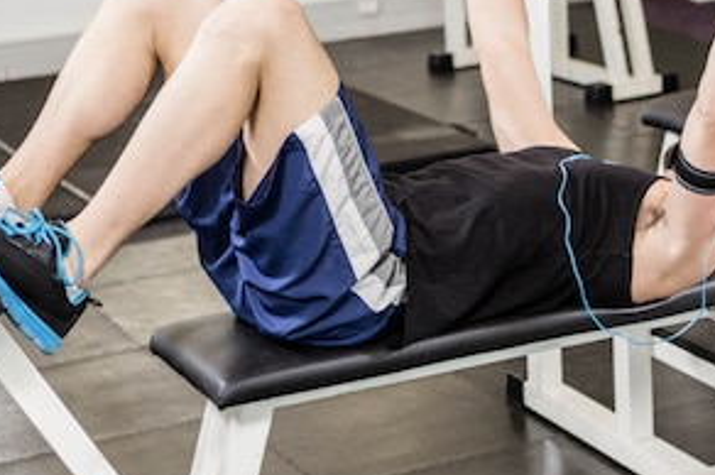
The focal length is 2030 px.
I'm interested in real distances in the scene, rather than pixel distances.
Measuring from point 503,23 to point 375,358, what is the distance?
2.14 feet

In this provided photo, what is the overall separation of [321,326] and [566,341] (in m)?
0.36

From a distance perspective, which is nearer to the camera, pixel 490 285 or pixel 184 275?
pixel 490 285

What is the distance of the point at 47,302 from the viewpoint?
2538 mm

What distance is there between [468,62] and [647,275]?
335 cm

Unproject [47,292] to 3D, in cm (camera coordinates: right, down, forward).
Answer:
(-38, 7, 253)

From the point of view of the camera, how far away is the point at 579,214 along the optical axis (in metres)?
2.75

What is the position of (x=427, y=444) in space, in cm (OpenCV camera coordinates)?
(12, 34, 335)

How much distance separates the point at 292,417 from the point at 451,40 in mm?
2732

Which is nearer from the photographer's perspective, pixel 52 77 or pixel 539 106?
pixel 539 106

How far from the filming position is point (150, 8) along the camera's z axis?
284 cm

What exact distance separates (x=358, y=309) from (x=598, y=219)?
37 cm

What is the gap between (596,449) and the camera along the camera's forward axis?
3267mm

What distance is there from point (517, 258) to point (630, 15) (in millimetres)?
2993

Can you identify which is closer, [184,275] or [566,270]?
[566,270]

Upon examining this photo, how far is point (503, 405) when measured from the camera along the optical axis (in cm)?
350

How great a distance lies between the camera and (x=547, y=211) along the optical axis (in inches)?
108

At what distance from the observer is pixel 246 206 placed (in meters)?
2.69

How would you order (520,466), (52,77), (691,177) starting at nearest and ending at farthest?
1. (691,177)
2. (520,466)
3. (52,77)

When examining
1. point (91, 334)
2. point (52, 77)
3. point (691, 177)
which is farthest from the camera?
point (52, 77)

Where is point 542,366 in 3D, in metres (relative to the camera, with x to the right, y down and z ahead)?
(0.31, 0.22, 3.42)

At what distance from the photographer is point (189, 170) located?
2613 millimetres

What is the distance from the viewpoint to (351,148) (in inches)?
105
